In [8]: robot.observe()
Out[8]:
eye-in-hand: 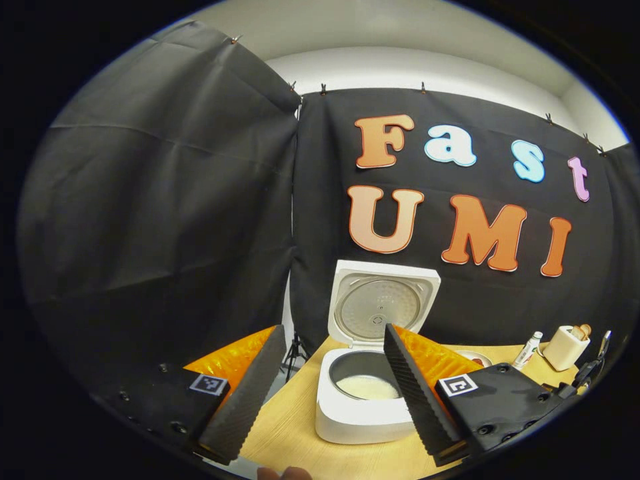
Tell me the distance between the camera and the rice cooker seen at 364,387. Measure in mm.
435 mm.
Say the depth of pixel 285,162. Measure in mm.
870 mm.
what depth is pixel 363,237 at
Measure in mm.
871 mm.
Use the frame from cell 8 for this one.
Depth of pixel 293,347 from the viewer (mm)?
1157 mm.
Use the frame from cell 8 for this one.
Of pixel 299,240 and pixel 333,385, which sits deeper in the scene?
Pixel 299,240.
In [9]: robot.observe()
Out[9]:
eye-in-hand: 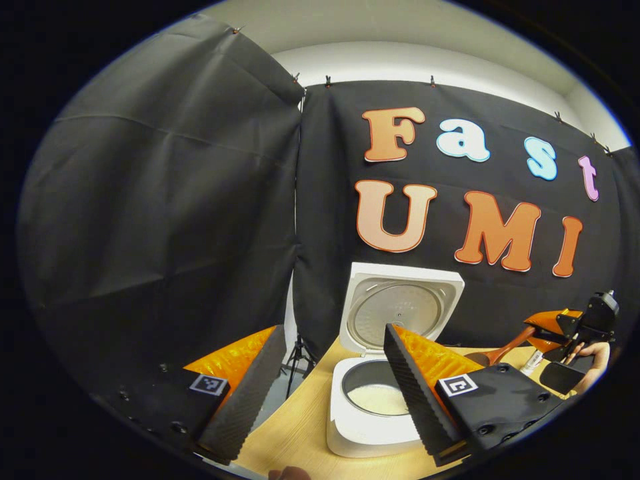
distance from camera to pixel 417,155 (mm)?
687 mm.
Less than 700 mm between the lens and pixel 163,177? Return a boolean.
True
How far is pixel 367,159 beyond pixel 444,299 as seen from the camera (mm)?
422 mm.
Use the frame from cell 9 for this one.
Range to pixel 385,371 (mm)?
414 mm.
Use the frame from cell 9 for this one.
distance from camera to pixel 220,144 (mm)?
494 mm.
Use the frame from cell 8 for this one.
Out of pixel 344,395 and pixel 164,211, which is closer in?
Pixel 344,395.
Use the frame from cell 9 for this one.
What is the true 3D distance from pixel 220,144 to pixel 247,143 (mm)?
112 mm.
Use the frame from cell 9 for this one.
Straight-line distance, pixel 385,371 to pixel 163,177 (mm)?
729 mm.
